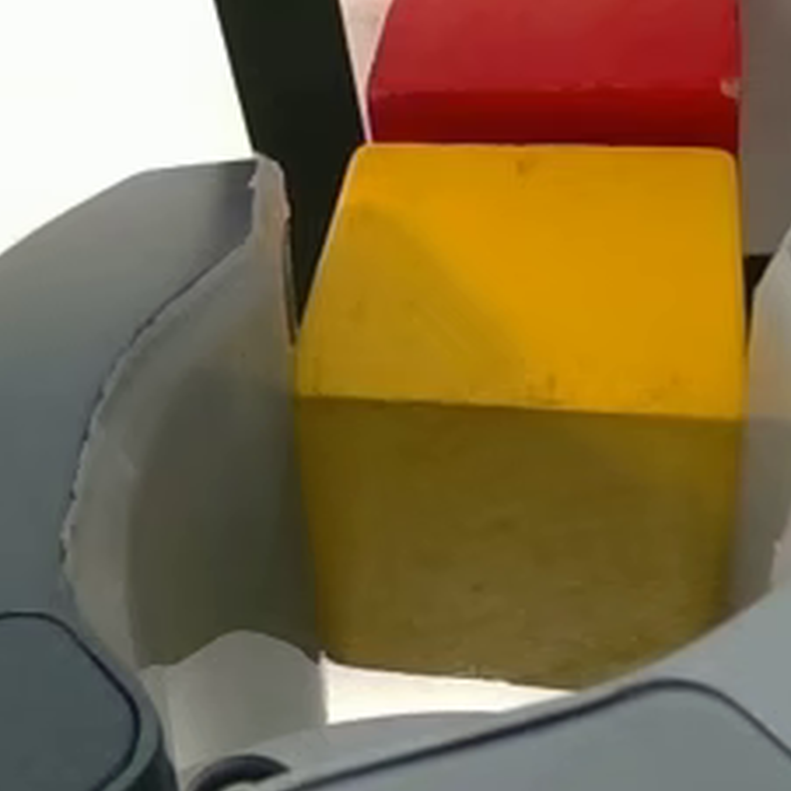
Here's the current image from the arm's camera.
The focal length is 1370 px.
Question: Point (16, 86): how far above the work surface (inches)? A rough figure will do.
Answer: 0

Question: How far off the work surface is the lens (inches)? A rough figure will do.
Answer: 7

